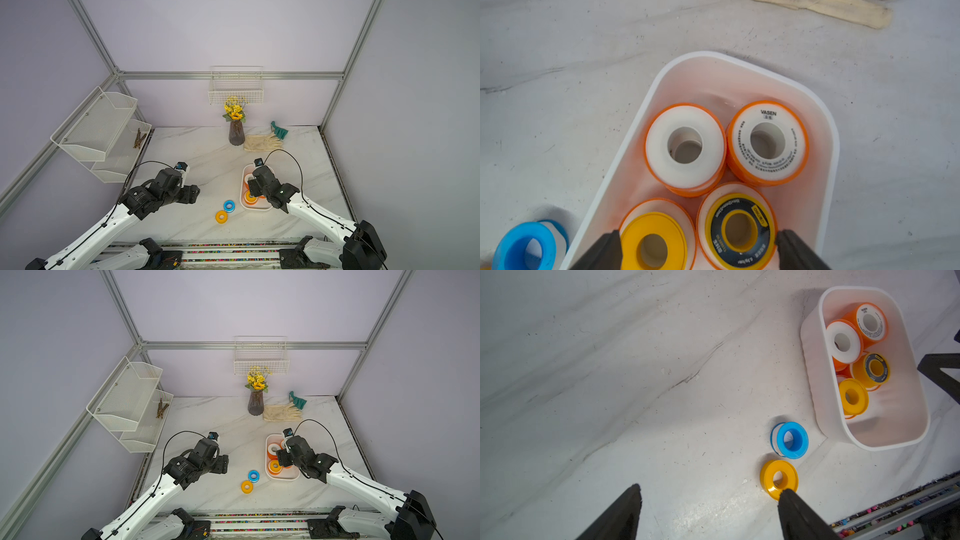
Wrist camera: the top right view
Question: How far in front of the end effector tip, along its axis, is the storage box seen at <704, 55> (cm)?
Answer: About 14.8 centimeters.

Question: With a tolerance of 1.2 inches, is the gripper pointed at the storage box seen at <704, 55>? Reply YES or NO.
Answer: NO

